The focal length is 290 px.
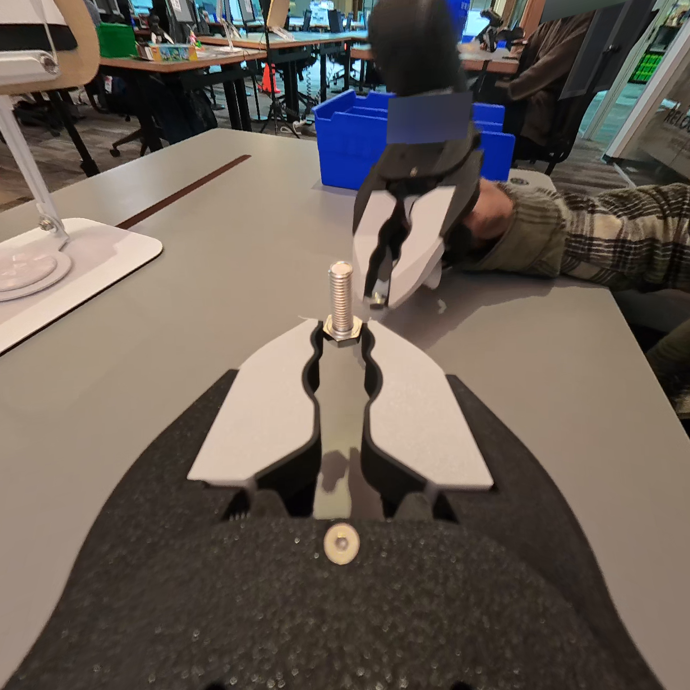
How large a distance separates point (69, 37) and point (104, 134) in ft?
13.569

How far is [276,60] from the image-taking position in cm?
261.8

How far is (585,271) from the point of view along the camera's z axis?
0.326 m

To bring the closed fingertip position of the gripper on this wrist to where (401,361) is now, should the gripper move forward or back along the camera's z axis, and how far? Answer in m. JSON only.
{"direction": "back", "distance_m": 0.044}

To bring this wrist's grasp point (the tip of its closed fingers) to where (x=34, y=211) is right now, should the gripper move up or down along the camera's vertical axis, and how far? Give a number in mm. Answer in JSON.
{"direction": "up", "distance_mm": 170}

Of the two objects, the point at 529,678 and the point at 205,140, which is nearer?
the point at 529,678

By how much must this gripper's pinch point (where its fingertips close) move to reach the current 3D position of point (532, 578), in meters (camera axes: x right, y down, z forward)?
(0.031, 0.047, -0.098)

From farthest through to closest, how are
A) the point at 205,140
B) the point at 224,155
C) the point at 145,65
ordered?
the point at 145,65 > the point at 205,140 > the point at 224,155

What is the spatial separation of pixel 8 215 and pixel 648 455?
719 mm

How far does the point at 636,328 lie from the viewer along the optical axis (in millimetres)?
369

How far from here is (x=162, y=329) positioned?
0.258 meters

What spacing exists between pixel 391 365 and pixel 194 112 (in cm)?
341.0

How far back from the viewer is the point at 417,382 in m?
0.091

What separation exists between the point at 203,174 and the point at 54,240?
0.876 ft

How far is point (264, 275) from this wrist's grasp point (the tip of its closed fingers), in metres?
0.206

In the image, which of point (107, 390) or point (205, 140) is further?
point (205, 140)

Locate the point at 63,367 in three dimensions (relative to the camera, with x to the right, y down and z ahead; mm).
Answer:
(-220, 18, 226)

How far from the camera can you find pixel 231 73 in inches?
85.93

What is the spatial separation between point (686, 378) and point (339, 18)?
6954mm

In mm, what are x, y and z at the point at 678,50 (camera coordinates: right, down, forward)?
(2955, -2608, 2564)

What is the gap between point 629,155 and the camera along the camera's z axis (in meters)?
3.168

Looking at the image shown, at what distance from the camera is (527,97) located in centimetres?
140.9

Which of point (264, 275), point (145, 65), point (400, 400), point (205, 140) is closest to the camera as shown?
point (400, 400)

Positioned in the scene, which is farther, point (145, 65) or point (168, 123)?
point (168, 123)

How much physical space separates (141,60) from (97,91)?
0.899 meters

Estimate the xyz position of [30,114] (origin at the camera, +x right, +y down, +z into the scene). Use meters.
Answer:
(-3.243, -2.370, 2.980)

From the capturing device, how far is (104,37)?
1659 millimetres
